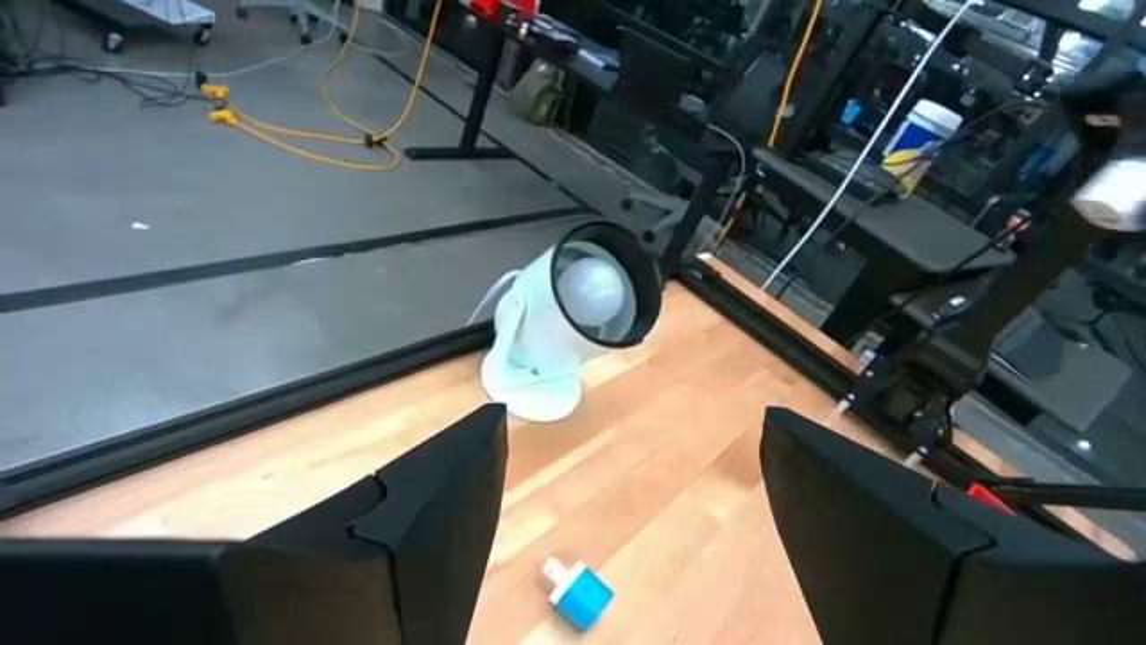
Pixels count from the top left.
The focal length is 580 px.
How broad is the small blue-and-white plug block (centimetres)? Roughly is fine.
3
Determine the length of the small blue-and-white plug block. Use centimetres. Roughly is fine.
5
